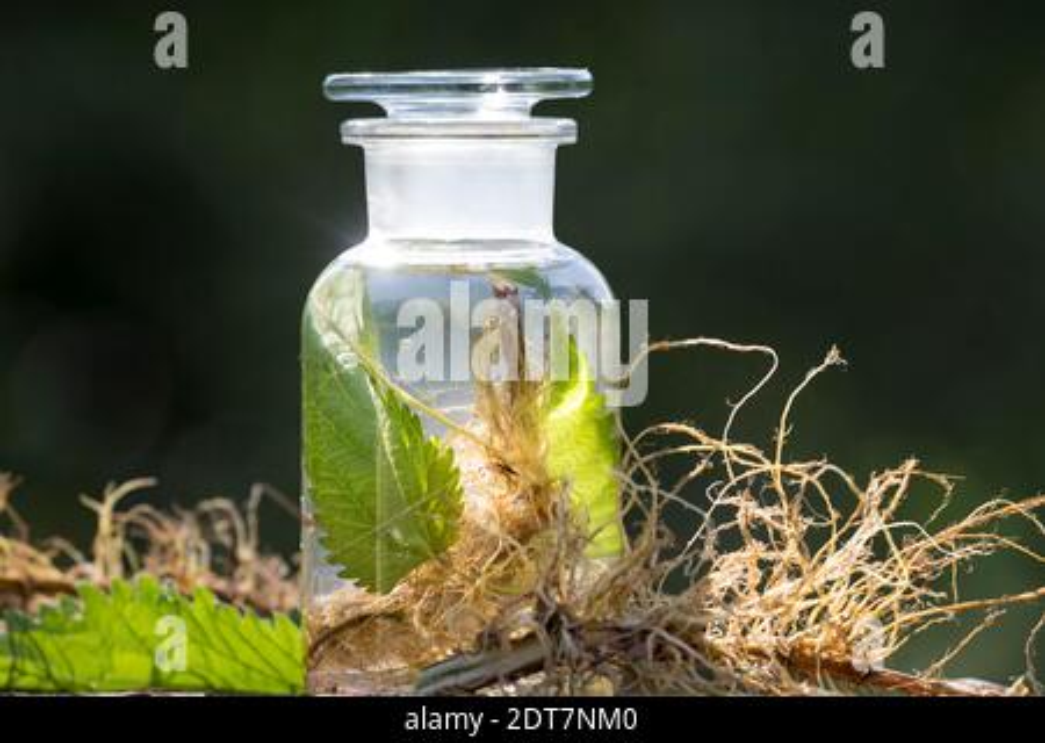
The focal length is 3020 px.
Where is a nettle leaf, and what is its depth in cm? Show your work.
Position in the image: (370, 458)
Edges: (319, 296), (405, 574)
Apparent span = √((405 − 319)² + (574 − 296)²) = 291 px
True span ≈ 5.2 cm
Distance from the camera = focal length × true span / apparent span = 3020 × 5.2 / 291 = 54.0 cm
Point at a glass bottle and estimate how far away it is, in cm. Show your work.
Position in the image: (433, 384)
Edges: (405, 686), (484, 73)
Apparent span = √((484 − 405)² + (686 − 73)²) = 618 px
True span ≈ 11.0 cm
Distance from the camera = focal length × true span / apparent span = 3020 × 11.0 / 618 = 53.8 cm
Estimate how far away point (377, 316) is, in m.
0.547
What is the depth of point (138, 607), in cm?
57.6
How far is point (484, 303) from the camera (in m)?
0.541
